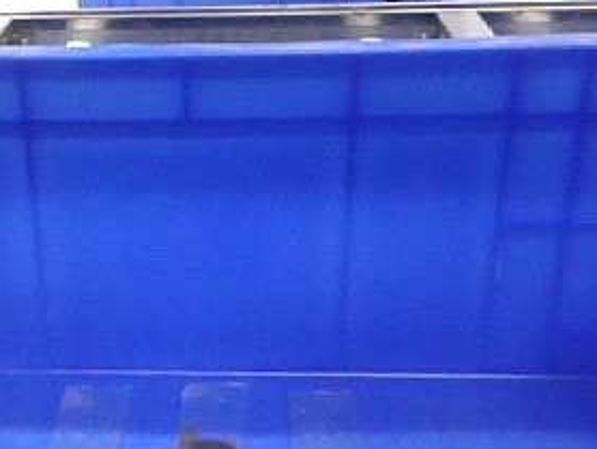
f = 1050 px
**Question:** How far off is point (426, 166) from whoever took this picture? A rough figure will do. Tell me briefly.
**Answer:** 18 in or so.

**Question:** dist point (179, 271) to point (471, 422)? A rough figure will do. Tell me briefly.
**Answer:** approx 6 in

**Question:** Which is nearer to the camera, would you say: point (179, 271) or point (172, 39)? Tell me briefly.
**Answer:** point (179, 271)

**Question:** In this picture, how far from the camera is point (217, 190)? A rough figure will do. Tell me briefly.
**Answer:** 18 in, roughly.

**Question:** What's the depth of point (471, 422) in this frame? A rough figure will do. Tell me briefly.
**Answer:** Somewhere near 19 in.

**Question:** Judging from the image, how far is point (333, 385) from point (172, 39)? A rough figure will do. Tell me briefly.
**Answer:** ~27 in

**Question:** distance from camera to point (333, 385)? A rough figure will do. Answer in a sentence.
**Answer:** It's roughly 20 in from the lens.

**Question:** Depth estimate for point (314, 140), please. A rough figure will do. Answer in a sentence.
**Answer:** It's roughly 18 in from the lens.

